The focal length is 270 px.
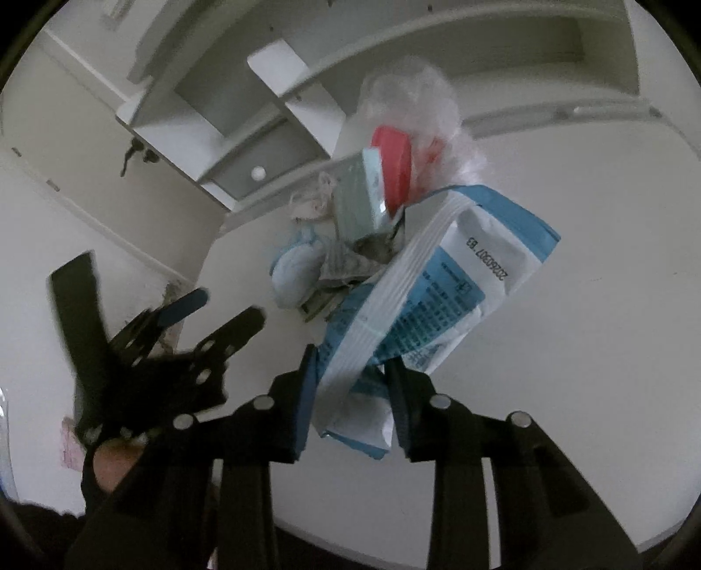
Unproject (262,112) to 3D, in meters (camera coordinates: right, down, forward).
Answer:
(-0.157, -0.305, 0.377)

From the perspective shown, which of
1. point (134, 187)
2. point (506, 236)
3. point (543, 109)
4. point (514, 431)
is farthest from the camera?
point (134, 187)

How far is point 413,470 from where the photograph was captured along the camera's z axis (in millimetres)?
132

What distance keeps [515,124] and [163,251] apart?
1.335 meters

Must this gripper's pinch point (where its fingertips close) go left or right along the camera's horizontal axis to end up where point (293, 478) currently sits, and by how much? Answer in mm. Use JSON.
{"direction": "left", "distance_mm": 47}

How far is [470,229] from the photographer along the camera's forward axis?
93 mm

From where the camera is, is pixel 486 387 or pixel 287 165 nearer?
pixel 486 387

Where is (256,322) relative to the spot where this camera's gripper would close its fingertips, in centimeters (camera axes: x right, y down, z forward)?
(-6.4, -1.4, 3.7)

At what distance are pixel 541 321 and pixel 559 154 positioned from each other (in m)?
0.162

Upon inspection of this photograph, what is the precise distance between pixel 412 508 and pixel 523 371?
0.348 feet

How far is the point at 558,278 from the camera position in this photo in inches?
5.32

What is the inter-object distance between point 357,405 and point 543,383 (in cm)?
10.6

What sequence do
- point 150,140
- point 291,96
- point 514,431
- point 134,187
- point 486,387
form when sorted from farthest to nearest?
point 134,187 → point 150,140 → point 291,96 → point 486,387 → point 514,431

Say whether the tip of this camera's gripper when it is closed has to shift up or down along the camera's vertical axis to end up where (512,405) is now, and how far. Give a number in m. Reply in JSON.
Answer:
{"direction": "down", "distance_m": 0.029}

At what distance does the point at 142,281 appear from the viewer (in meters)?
1.099

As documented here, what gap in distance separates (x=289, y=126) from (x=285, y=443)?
387mm

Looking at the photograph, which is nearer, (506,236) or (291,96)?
(506,236)

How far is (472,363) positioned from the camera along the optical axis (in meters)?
0.146

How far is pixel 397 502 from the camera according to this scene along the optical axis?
0.125 meters

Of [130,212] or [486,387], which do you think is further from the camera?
[130,212]

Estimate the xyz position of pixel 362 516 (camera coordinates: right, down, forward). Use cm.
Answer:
(0.7, 15.0, 12.9)

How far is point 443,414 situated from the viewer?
0.070 meters

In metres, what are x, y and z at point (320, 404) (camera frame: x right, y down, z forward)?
(-0.013, 0.048, 0.103)

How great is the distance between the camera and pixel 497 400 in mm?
128

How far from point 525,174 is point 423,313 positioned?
179mm

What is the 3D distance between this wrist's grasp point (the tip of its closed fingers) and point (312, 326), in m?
0.105

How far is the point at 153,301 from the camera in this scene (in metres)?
1.153
